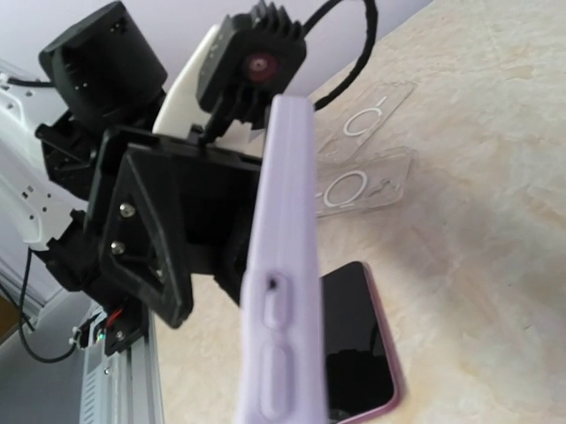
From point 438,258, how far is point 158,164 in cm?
24.5

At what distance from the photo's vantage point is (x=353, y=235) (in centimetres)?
43.2

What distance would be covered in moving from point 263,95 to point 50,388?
0.576 meters

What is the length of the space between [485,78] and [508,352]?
0.338 meters

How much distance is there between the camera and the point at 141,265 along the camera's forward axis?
208mm

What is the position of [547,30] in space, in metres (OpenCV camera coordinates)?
(0.320, -0.216, 0.466)

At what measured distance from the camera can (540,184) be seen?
0.334m

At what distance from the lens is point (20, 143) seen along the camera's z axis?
0.322 meters

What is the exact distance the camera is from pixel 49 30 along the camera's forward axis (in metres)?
0.625

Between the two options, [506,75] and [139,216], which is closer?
[139,216]

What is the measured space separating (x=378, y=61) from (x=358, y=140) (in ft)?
0.680

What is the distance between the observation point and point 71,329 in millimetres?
664

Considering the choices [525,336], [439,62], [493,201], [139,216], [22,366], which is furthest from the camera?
[22,366]

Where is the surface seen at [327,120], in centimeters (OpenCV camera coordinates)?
(7.0, -13.1, 63.5)

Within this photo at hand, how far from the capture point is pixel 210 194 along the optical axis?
22.2cm

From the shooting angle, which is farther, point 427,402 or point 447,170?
point 447,170

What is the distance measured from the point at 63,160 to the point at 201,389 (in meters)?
0.241

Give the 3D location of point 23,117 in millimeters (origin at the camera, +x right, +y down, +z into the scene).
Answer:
(-194, -73, 312)

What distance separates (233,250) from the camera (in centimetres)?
23.7

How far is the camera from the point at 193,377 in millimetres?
424

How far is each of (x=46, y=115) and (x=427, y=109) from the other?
1.312ft

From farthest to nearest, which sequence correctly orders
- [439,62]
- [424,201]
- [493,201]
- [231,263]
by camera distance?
1. [439,62]
2. [424,201]
3. [493,201]
4. [231,263]
